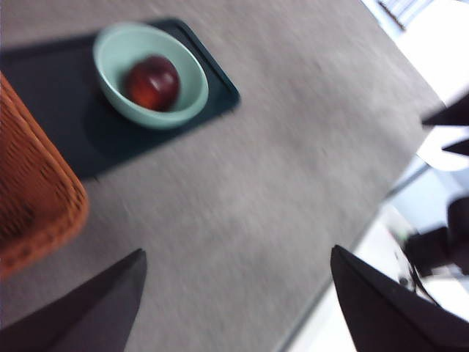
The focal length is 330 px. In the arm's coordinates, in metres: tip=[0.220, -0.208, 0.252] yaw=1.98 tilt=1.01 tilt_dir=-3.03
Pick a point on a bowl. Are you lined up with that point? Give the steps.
Bowl: pixel (183, 102)
Spot straight below the gripper: (132, 339)
Gap right in the picture ≈ 0.010 m
Gap up in the picture ≈ 0.259 m
Picture right, in the arm's axes = (cos(yaw), sin(yaw)) = (cos(1.98), sin(1.98)) = (-0.398, 0.917)
Picture up, in the arm's axes = (-sin(yaw), cos(yaw)) = (-0.917, -0.398)
Move = gap right × picture right + gap up × picture up = 0.010 × (-0.398, 0.917) + 0.259 × (-0.917, -0.398) = (-0.241, -0.094) m
New position = tip + move = (0.220, -0.208) + (-0.241, -0.094) = (-0.021, -0.302) m
Distance to move = √((-0.241)² + (-0.094)²) = 0.259 m
Lined up (within 0.02 m)? 0.259 ≥ 0.02, so no
